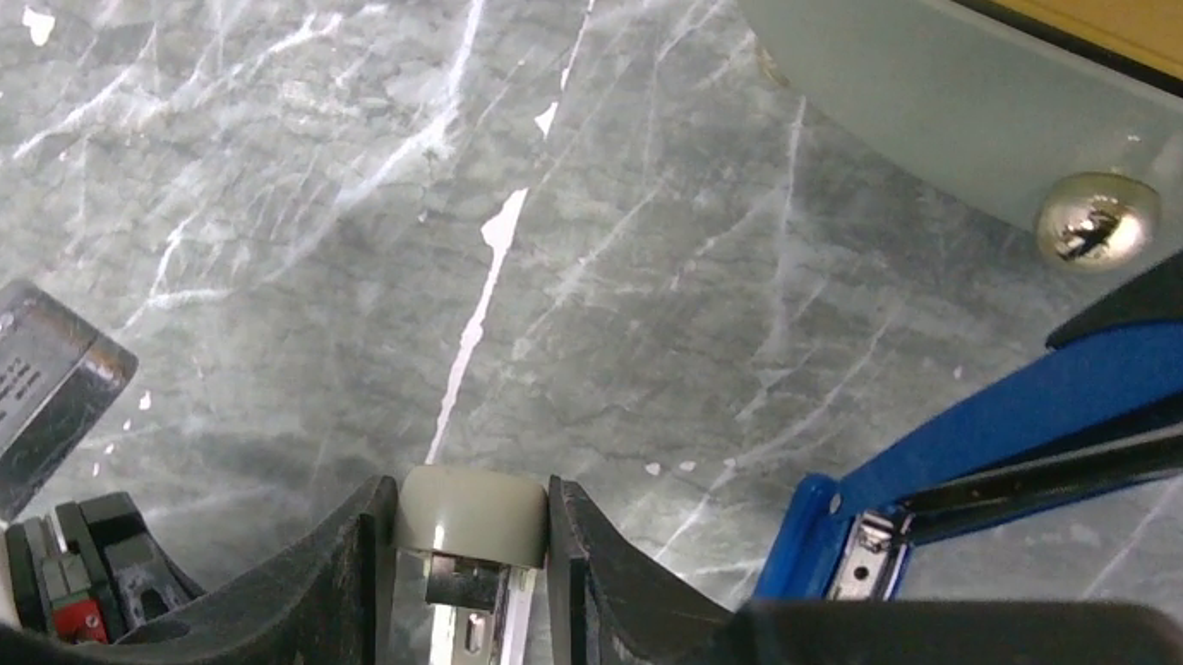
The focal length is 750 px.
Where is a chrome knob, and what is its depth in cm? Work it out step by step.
Position in the image: (1098, 215)
Endpoints: (1097, 173), (1097, 271)
Size in pixels = 271 - 173 = 98 px
Real size ≈ 2.2 cm
Distance = focal length * real size / size in pixels = 750 * 2.2 / 98 = 16.8 cm
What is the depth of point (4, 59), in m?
0.258
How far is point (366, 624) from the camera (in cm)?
12.1
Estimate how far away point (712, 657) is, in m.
0.043
